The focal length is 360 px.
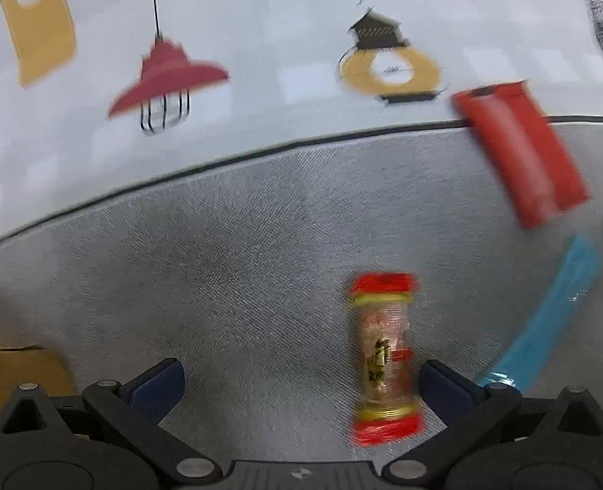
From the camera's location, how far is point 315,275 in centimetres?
15.7

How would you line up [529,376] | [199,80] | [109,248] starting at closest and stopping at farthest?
1. [529,376]
2. [109,248]
3. [199,80]

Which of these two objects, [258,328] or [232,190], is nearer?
[258,328]

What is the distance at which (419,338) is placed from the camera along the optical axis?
0.14 metres

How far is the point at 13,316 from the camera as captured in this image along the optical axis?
167mm

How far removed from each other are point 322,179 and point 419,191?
0.05 metres

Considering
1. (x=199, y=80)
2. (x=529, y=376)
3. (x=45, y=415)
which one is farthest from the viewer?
(x=199, y=80)

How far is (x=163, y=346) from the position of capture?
0.15m

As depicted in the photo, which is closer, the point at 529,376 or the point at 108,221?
the point at 529,376

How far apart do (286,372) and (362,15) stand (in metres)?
0.21

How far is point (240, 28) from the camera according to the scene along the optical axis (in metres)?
0.20

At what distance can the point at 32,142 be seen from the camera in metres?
0.20

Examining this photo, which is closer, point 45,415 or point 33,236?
point 45,415

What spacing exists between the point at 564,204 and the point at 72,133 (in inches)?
11.61

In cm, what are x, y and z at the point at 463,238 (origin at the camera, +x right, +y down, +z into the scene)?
(7.5, -0.4, 15.6)

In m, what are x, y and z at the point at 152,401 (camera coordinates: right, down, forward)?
(-0.050, 0.051, 0.105)

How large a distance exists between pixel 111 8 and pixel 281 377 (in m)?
0.26

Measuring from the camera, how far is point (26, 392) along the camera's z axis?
0.07 meters

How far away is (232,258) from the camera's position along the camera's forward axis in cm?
16.3

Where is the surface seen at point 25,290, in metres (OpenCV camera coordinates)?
(-0.167, 0.024, 0.171)

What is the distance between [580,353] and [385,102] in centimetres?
16.6

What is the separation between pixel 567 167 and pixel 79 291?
273 millimetres

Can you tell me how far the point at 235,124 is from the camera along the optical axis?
0.603ft
